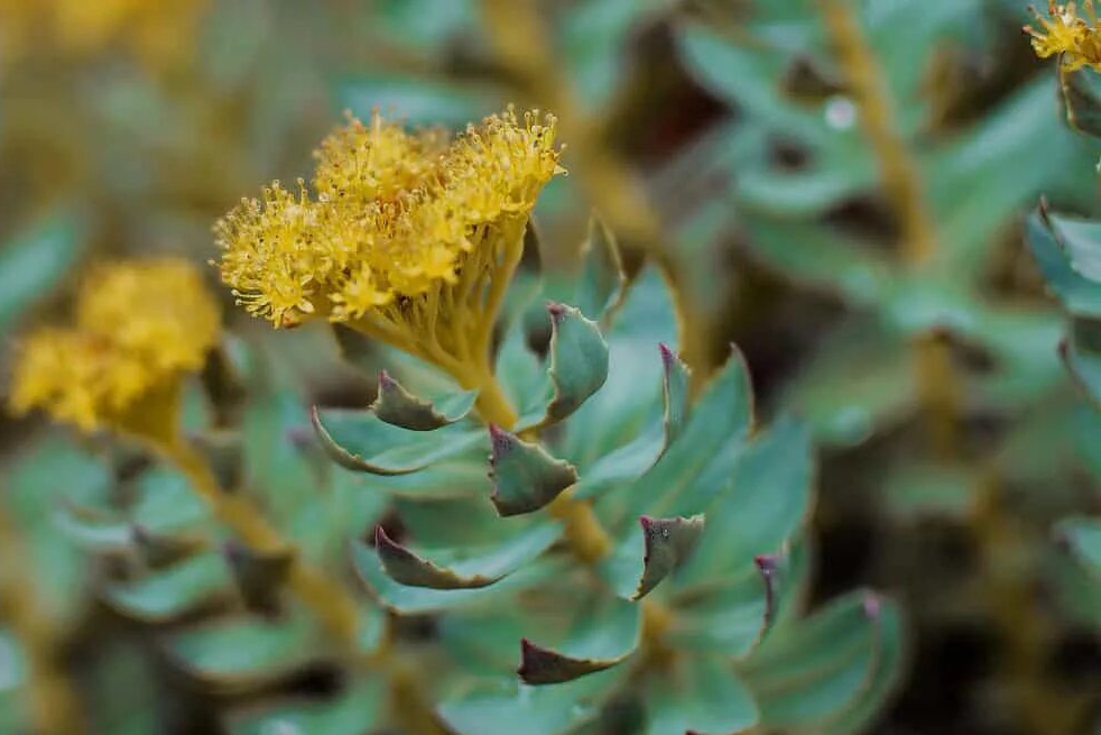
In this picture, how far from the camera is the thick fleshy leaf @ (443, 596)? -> 22.8 centimetres.
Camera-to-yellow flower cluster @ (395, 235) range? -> 21.3 centimetres.
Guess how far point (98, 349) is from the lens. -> 24.6 centimetres.
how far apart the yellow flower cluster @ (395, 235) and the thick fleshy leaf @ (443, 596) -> 3.9 centimetres.
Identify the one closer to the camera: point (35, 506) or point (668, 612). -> Point (668, 612).
